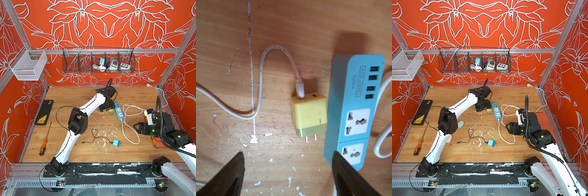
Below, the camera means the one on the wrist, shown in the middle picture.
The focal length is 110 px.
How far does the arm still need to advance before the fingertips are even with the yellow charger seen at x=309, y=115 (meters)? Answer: That'd be 0.045 meters.
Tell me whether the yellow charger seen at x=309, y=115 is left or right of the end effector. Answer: Pretty sure it's right.
